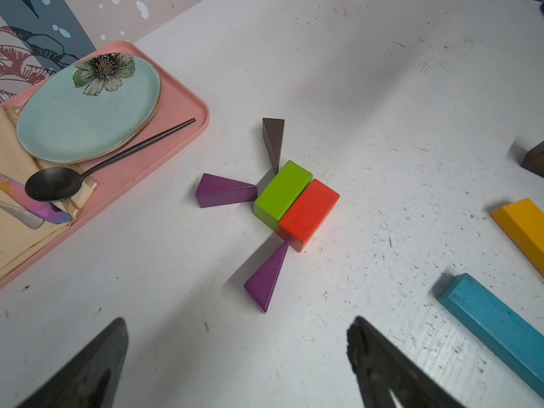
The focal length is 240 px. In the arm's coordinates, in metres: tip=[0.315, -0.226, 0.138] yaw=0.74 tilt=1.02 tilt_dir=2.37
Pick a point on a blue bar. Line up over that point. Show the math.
Blue bar: at (496, 323)
Going straight down, the gripper lands at: (250, 337)
Error right in the picture ≈ 0.188 m
Error up in the picture ≈ 0.007 m
Picture right, in the arm's axes = (cos(yaw), sin(yaw)) = (cos(0.74), sin(0.74)) = (0.738, 0.674)
Picture up, in the arm's axes = (-sin(yaw), cos(yaw)) = (-0.674, 0.738)
Move = error right * picture right + error up * picture up = 0.188 * (0.738, 0.674) + 0.007 * (-0.674, 0.738) = (0.134, 0.132) m
New position = tip + move = (0.315, -0.226) + (0.134, 0.132) = (0.449, -0.094) m
Distance to move = sqrt(0.134^2 + 0.132^2) = 0.188 m
Lined up already (within 0.02 m)? 0.188 >= 0.02, so no
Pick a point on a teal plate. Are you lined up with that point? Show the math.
Teal plate: at (92, 107)
Going straight down, the gripper lands at: (250, 337)
Error right in the picture ≈ -0.221 m
Error up in the picture ≈ 0.272 m
Picture right, in the arm's axes = (cos(yaw), sin(yaw)) = (cos(0.74), sin(0.74)) = (0.738, 0.674)
Picture up, in the arm's axes = (-sin(yaw), cos(yaw)) = (-0.674, 0.738)
Move = error right * picture right + error up * picture up = -0.221 * (0.738, 0.674) + 0.272 * (-0.674, 0.738) = (-0.346, 0.052) m
New position = tip + move = (0.315, -0.226) + (-0.346, 0.052) = (-0.031, -0.174) m
Distance to move = sqrt((-0.346)^2 + 0.052^2) = 0.350 m
Lined up (within 0.02 m)? 0.350 >= 0.02, so no
